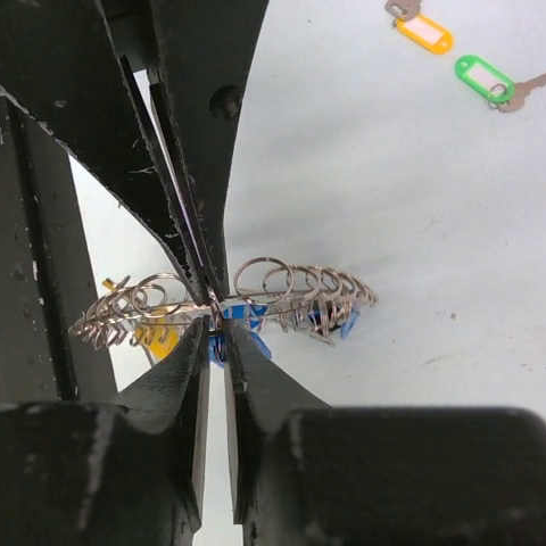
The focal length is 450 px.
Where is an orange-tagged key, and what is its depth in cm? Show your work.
Location: (421, 29)
Edges: (407, 20), (450, 48)
Size in pixels = √((450 - 407)² + (48 - 20)²) = 51 px
True size ≈ 4.1 cm
Distance from the camera = focal length · true size / size in pixels = 450 · 4.1 / 51 = 36.2 cm
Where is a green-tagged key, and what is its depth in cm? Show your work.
Location: (491, 84)
Edges: (457, 60), (511, 98)
Size in pixels = √((511 - 457)² + (98 - 60)²) = 66 px
True size ≈ 5.0 cm
Distance from the camera = focal length · true size / size in pixels = 450 · 5.0 / 66 = 34.1 cm
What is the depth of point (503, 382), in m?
0.308
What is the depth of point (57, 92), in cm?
8.0
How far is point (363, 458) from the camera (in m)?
0.032
